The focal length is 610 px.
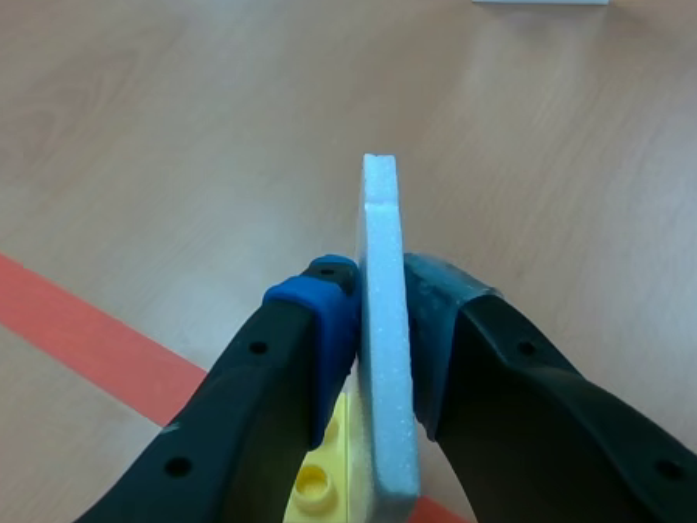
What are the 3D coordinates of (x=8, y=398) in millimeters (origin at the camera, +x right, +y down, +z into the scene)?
(-98, 40, 172)

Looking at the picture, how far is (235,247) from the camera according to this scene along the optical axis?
0.667ft

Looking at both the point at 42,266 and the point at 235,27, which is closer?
the point at 42,266

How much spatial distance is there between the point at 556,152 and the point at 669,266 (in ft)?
0.191

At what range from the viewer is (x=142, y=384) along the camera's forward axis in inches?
6.82

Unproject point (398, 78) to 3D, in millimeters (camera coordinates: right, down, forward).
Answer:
(21, -77, 258)

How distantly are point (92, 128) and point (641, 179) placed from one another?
212 millimetres

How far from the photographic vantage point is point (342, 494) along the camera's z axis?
0.430 ft

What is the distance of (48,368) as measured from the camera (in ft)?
0.583

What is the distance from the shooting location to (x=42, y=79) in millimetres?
272

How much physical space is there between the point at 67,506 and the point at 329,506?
0.072m

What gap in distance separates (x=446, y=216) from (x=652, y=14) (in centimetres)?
16.0

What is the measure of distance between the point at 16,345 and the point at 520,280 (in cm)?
15.6

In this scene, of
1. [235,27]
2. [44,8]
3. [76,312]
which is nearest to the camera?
[76,312]

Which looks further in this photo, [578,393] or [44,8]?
[44,8]

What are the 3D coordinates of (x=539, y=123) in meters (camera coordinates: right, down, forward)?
(0.073, -0.053, 0.235)

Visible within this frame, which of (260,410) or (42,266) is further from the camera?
(42,266)

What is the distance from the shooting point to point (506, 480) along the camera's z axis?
86mm

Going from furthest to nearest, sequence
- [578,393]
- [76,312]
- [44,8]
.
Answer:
[44,8] > [76,312] > [578,393]

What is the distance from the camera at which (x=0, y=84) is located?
0.271 m

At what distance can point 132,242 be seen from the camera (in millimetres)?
207

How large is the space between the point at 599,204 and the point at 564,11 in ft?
0.408

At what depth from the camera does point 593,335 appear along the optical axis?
17.6 cm
